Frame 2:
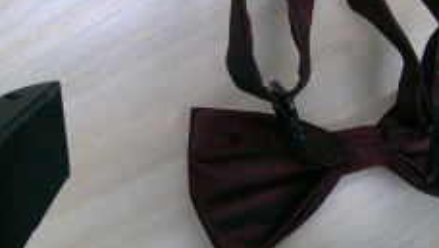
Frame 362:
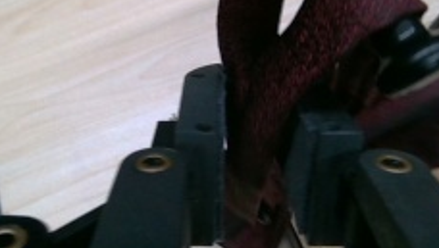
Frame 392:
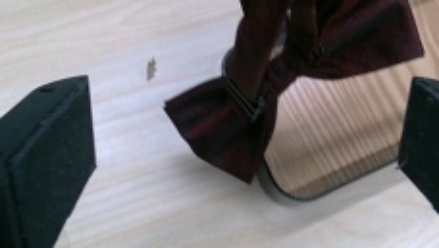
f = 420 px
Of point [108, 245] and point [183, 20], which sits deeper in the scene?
Point [183, 20].

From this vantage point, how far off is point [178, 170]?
25.3 centimetres.

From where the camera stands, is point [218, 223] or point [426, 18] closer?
Point [218, 223].

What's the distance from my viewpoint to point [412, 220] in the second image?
6.2 centimetres.

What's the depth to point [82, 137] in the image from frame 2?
16.1 centimetres.

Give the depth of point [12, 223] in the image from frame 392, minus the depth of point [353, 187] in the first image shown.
-8.8 centimetres.

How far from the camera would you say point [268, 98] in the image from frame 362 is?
8.9 centimetres.

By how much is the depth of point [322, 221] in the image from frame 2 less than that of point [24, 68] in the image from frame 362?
11.9 centimetres.

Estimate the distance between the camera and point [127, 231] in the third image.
24.1 centimetres.

